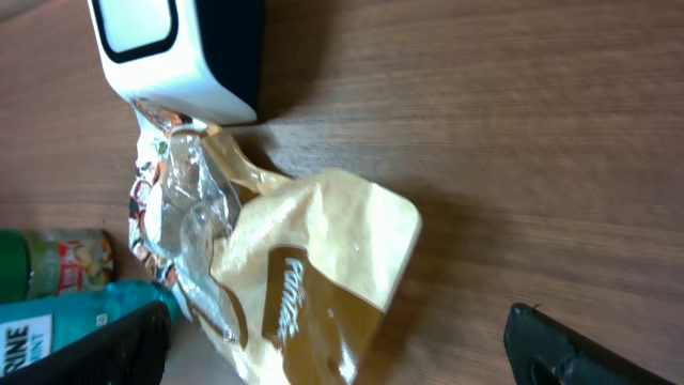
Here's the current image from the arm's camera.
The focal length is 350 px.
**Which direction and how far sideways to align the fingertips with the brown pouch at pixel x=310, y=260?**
1.3 cm to the left

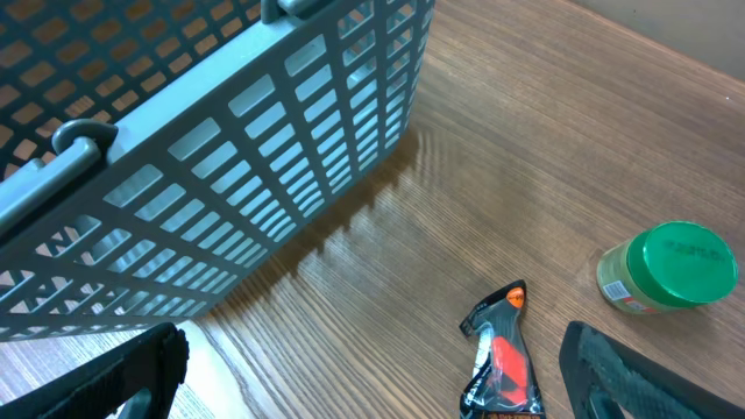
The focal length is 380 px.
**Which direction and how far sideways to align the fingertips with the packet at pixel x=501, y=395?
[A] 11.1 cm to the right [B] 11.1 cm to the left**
[A]

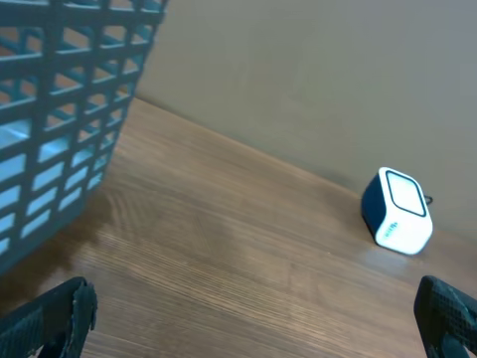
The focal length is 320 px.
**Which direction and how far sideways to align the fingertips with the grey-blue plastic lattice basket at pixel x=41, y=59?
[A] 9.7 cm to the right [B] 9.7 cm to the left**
[B]

